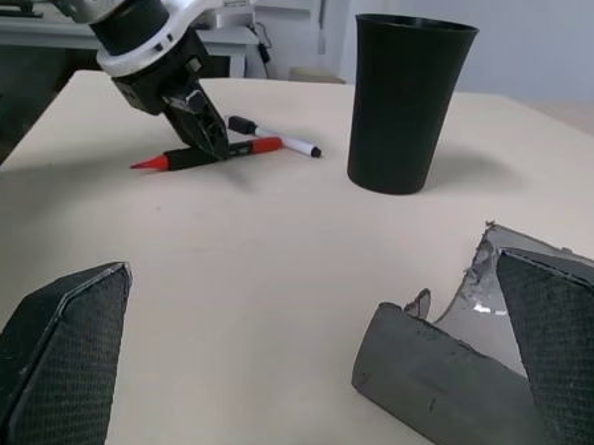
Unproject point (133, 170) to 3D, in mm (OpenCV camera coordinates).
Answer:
(-120, -38, 382)

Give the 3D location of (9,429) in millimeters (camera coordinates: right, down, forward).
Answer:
(-31, 23, 54)

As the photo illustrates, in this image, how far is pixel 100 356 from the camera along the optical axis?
8.0cm

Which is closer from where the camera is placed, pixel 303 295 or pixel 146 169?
pixel 303 295

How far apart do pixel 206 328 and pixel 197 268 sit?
5.0 centimetres

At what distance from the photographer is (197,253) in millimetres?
290

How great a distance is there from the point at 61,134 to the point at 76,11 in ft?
0.539

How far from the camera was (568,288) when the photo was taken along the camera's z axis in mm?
83

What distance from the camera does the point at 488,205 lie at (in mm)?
392

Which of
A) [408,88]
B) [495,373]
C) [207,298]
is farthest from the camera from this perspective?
[408,88]

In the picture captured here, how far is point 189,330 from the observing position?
0.231 meters

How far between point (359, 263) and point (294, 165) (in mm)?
148

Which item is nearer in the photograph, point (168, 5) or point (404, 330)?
point (404, 330)

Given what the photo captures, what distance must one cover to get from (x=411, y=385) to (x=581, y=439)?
10.6 cm

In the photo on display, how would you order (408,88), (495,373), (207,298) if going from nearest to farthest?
(495,373) → (207,298) → (408,88)

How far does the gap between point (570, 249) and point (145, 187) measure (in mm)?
280

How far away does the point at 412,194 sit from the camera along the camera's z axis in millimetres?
395

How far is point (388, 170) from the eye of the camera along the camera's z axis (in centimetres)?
37.9

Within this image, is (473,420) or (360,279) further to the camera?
(360,279)

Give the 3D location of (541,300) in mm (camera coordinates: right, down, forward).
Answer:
(41, 13, 90)

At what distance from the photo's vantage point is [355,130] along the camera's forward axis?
38.7 centimetres

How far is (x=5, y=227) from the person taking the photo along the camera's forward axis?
0.294m

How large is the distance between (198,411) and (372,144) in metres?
0.239
